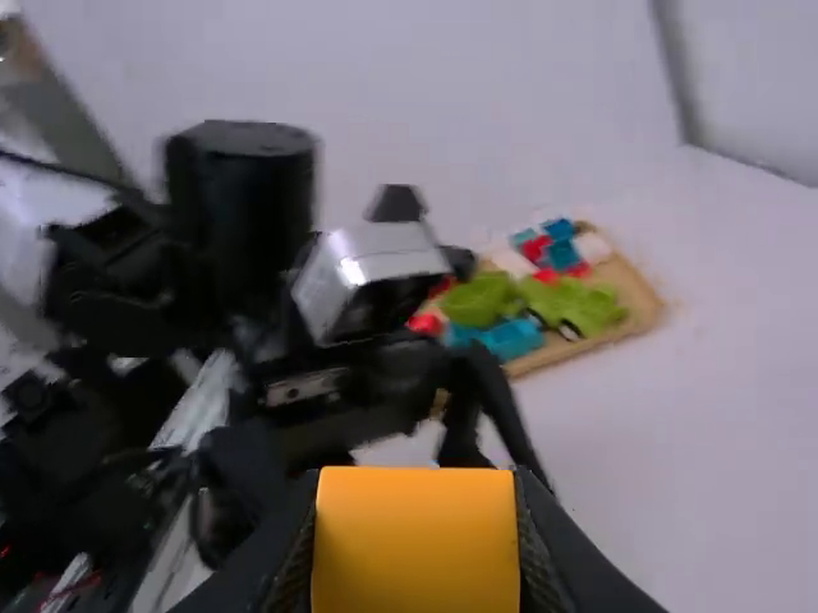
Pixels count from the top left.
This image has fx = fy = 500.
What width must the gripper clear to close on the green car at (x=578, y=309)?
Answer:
Approximately 87 mm.
